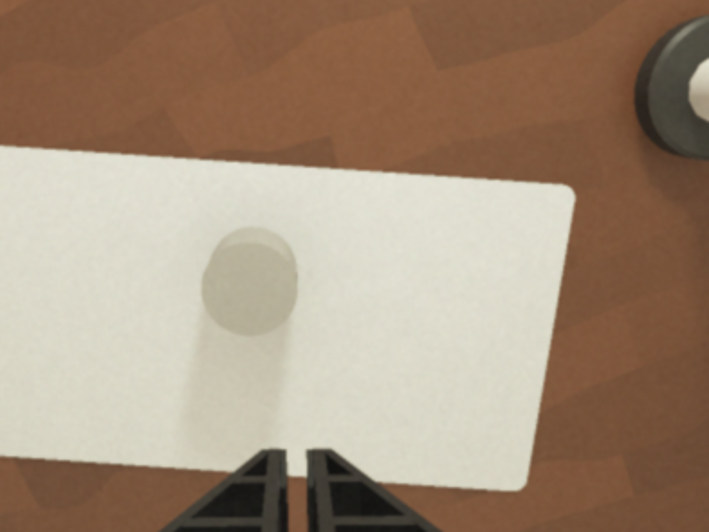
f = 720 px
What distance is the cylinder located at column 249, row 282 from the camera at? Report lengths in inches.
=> Somewhere near 17.4 inches.
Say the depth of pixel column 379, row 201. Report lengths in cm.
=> It's 49.2 centimeters away.
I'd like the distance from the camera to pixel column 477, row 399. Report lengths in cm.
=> Depth: 53.2 centimeters.
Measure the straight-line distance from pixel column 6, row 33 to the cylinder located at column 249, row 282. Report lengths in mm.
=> Straight line: 226 millimeters.
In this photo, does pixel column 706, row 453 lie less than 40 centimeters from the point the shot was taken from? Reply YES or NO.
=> NO
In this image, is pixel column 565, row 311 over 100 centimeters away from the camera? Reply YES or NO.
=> NO
